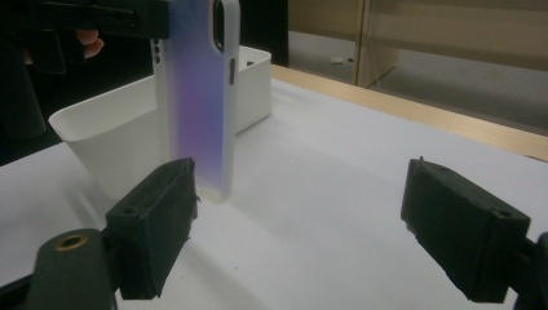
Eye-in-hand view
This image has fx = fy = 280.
depth at the point at (x=462, y=218): 72 millimetres.
nearer item, the point at (x=365, y=180) vs the point at (x=411, y=48): The point at (x=365, y=180).
range to the point at (x=327, y=207): 312 millimetres.
the point at (x=419, y=60) depth (from camera): 2049 millimetres.
the point at (x=308, y=159) depth from viewpoint: 377 millimetres.
depth of the point at (x=274, y=277): 256 millimetres.
